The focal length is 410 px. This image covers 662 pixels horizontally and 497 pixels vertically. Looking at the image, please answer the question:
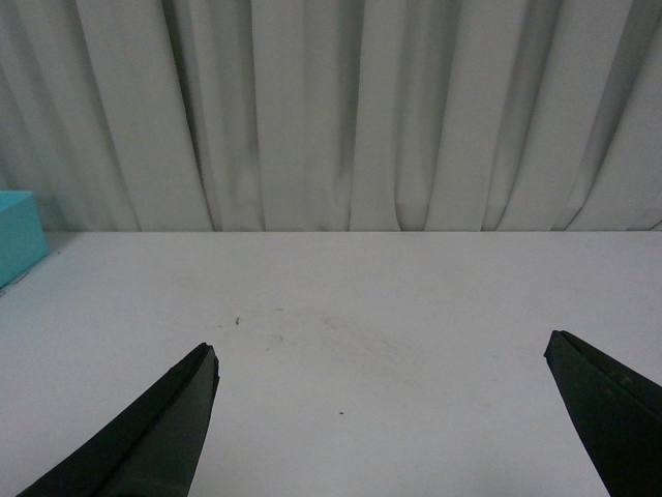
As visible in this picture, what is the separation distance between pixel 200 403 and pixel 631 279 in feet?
2.24

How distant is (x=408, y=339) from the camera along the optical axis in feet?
1.60

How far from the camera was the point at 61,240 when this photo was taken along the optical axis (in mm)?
707

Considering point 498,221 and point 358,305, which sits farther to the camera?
point 498,221

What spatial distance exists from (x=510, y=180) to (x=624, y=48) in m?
0.21

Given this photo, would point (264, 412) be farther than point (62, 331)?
No

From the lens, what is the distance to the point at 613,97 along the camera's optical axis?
0.57m

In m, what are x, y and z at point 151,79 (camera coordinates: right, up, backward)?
(-0.238, 0.231, -0.541)

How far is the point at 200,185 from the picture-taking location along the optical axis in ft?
2.09

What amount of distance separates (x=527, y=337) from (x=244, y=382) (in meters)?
0.33

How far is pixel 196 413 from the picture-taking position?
9.0cm

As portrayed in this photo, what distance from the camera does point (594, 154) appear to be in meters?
0.61

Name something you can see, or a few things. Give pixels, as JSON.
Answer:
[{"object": "turquoise bin", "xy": [19, 236]}]

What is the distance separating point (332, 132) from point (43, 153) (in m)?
0.43

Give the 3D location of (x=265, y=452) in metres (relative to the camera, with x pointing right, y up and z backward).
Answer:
(-0.059, -0.177, -0.363)

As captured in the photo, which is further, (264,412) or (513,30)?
(513,30)

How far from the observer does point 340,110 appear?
1.876ft

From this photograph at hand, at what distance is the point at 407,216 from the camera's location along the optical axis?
2.214 feet
